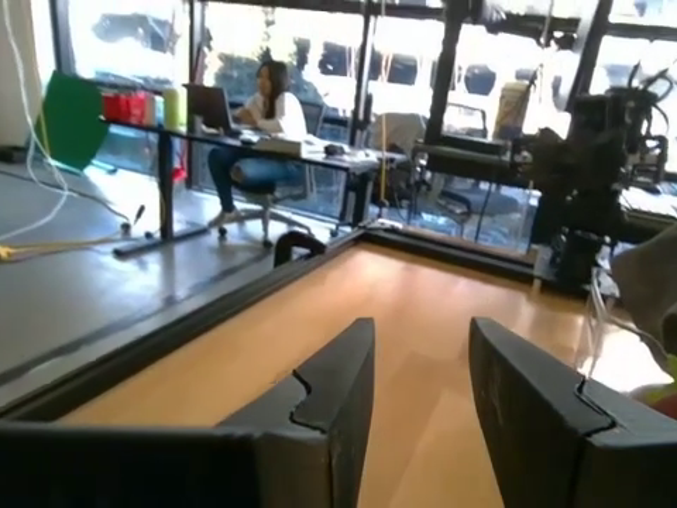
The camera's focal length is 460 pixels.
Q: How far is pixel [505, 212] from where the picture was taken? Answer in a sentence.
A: The camera sees pixel [505, 212] at a depth of 276.2 centimetres.
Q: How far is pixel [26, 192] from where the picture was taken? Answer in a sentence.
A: The camera sees pixel [26, 192] at a depth of 369.6 centimetres.
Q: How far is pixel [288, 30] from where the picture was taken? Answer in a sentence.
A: The camera sees pixel [288, 30] at a depth of 347.4 centimetres.
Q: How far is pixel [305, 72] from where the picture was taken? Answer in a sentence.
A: The camera sees pixel [305, 72] at a depth of 351.1 centimetres.
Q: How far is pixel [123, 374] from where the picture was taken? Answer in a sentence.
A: The camera sees pixel [123, 374] at a depth of 39.0 centimetres.
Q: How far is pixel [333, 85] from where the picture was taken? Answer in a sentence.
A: The camera sees pixel [333, 85] at a depth of 346.7 centimetres.
